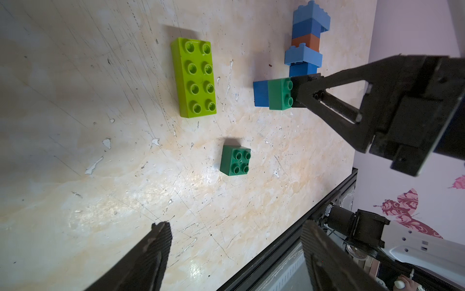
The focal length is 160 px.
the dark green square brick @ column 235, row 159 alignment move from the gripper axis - 2 millimeters right, then 20 millimeters down.
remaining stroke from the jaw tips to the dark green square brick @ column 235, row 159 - 102 millimeters.
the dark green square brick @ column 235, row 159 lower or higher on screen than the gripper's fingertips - Higher.
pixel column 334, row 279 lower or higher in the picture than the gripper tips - Lower.
